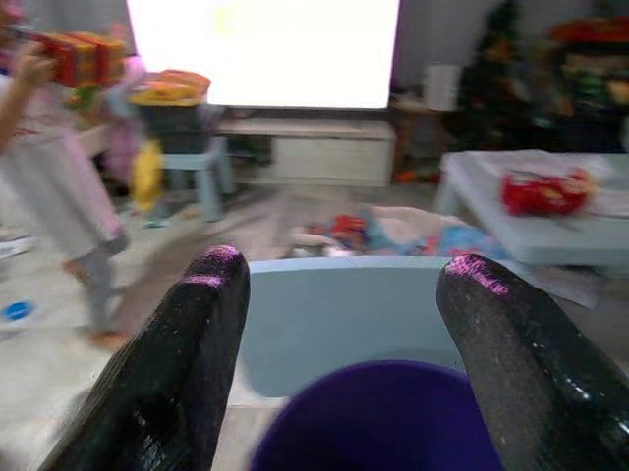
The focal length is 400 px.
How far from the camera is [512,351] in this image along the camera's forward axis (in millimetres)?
69

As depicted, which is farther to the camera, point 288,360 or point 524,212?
point 524,212

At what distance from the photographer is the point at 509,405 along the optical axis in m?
0.070

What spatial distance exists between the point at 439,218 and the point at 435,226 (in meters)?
0.027

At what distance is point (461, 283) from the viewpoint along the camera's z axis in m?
0.094

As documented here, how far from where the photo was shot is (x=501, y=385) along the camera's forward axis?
0.073m

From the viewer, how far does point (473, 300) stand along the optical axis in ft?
0.284

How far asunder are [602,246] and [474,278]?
955mm

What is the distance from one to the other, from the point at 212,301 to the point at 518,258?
3.002 ft

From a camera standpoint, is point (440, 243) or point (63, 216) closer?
point (63, 216)

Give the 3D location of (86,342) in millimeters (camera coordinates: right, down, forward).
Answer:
(-692, 332, 1184)

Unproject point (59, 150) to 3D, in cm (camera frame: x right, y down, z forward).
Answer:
(-58.8, -18.5, 90.1)

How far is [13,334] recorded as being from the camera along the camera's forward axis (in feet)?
3.974

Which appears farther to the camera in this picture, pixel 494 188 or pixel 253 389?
pixel 494 188

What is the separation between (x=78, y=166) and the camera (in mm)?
937

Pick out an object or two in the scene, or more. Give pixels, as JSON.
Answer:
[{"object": "bin", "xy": [383, 416]}]

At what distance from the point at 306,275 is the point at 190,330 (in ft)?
1.323

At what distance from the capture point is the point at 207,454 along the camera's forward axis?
6.9cm
